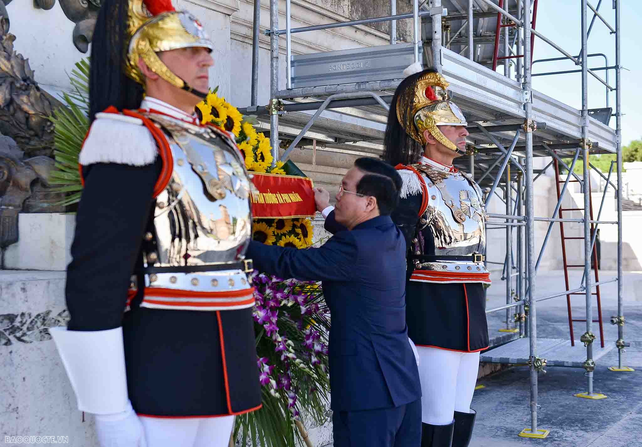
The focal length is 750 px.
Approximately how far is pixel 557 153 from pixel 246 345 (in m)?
6.46

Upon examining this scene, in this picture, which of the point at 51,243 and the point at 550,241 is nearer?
the point at 51,243

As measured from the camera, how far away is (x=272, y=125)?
418 cm

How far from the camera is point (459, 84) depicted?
4043mm

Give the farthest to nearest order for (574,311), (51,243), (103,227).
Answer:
1. (574,311)
2. (51,243)
3. (103,227)

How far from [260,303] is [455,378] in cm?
102

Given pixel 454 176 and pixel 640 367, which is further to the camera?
pixel 640 367

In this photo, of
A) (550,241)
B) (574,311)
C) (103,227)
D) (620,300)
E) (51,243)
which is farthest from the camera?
(550,241)

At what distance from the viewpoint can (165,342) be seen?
1.75 meters

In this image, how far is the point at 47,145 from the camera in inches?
126

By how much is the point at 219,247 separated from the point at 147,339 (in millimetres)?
272

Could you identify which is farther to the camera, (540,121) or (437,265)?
(540,121)

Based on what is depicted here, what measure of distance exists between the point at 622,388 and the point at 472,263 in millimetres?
3724

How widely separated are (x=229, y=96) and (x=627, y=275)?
51.1ft

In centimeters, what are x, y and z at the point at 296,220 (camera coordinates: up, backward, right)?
(1, -296, -10)

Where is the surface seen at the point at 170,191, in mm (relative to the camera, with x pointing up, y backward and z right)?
(74, -1721, -348)

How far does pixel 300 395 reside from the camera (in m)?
2.82

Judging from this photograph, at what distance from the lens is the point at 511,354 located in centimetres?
593

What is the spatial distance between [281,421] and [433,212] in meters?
1.06

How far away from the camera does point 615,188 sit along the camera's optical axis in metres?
7.31

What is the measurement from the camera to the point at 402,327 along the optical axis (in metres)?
2.67

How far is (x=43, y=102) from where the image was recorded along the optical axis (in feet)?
10.5

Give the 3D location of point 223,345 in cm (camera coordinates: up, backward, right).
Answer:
(-29, -179, -23)
